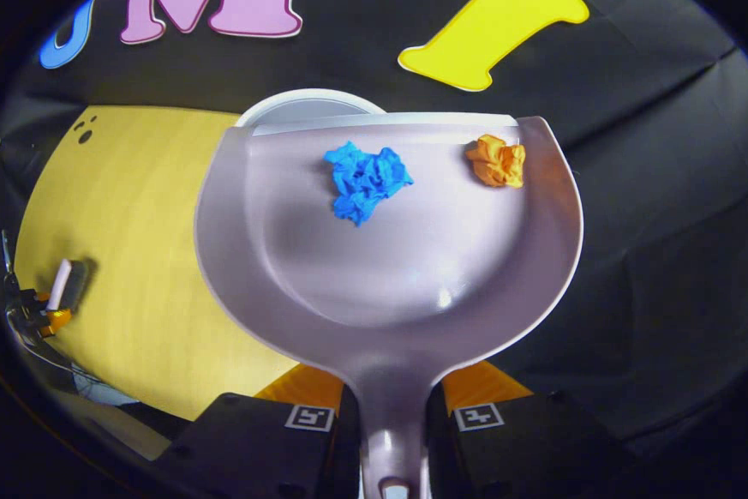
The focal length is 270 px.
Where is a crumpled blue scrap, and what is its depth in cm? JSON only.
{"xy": [363, 180], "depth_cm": 15.9}
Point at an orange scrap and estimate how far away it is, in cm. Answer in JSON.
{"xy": [496, 161], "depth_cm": 15.6}
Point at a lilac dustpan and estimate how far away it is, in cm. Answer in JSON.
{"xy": [389, 264], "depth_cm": 15.7}
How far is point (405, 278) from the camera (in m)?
0.155
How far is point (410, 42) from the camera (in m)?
0.294
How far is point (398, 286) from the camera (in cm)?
15.3
